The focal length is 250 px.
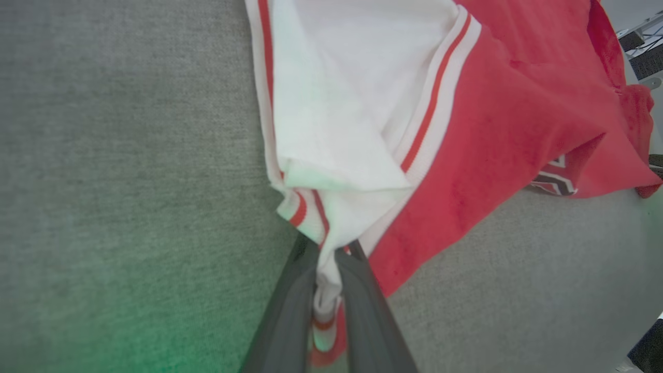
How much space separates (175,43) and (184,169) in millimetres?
49

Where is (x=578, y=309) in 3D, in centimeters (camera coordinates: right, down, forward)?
(14.9, 8.0, 14.3)

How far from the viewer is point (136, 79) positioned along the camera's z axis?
0.279 feet

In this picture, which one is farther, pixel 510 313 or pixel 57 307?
pixel 510 313

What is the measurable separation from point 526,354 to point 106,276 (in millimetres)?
183

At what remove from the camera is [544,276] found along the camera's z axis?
13.6 centimetres

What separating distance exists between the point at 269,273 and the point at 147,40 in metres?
0.094

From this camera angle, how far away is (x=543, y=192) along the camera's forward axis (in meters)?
0.156

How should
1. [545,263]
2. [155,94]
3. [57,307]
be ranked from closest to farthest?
[57,307], [155,94], [545,263]

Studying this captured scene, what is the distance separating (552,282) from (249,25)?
0.668ft

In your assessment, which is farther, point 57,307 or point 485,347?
point 485,347

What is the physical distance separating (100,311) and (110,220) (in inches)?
1.01

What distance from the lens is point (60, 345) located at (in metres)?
0.064

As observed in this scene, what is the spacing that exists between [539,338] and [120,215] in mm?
196

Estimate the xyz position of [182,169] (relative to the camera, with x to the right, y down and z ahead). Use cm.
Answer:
(-4.9, -0.2, 8.3)

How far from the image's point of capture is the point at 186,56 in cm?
9.2

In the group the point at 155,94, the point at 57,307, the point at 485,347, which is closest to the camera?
the point at 57,307

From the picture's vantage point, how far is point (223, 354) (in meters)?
0.076

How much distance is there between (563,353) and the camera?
0.134 meters

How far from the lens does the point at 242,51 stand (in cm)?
10.0

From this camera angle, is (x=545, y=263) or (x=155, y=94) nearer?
(x=155, y=94)

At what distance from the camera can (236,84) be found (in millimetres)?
96

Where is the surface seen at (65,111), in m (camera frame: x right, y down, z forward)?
(-0.083, -0.021, 0.076)
